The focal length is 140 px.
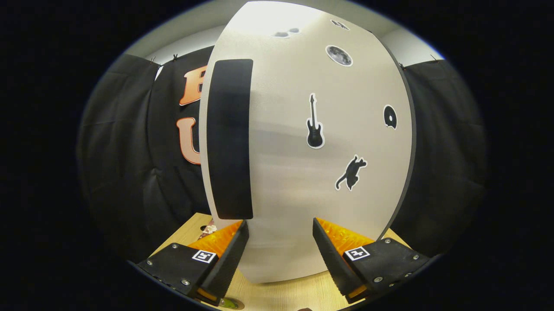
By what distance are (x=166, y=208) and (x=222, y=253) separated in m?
0.945

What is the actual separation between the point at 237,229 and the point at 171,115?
2.872ft

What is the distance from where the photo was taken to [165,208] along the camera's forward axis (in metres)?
0.629

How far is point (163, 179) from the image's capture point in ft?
2.137

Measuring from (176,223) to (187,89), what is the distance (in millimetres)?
1006

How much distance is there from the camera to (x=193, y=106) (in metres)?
0.596

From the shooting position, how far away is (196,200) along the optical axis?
70.5 cm

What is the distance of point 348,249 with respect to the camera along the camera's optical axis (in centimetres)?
7.4

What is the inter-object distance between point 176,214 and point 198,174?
1.423 ft

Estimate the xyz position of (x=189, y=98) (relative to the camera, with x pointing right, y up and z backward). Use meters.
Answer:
(-0.500, 0.383, -0.594)

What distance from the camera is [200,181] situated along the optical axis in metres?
0.668

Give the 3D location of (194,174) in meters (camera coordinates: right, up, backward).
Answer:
(-0.470, -0.100, -0.666)

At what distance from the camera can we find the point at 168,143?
64.5 centimetres

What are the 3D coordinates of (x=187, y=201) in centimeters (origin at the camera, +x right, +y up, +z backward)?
(-58.8, -31.8, -71.1)

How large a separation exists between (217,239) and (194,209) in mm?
847

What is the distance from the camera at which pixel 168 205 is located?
2.149ft

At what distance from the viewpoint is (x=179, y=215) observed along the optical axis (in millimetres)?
696
